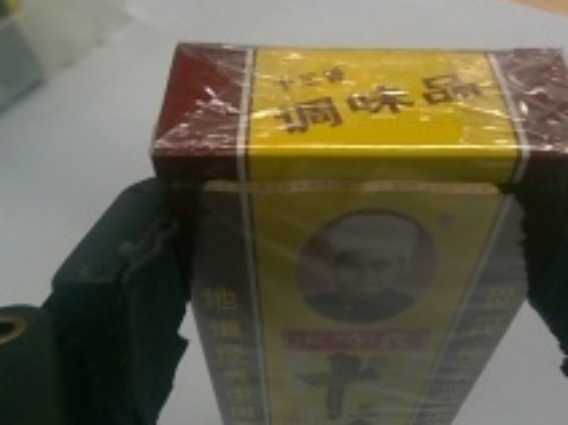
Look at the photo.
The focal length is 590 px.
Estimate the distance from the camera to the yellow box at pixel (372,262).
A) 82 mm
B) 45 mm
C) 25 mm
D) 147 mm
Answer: A)
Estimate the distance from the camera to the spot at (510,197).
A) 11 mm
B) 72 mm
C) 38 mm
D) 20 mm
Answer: B)
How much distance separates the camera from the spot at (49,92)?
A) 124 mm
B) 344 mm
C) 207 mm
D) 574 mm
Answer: B)
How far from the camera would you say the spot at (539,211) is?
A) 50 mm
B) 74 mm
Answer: B)
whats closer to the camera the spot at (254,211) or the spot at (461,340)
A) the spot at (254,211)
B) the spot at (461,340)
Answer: A)
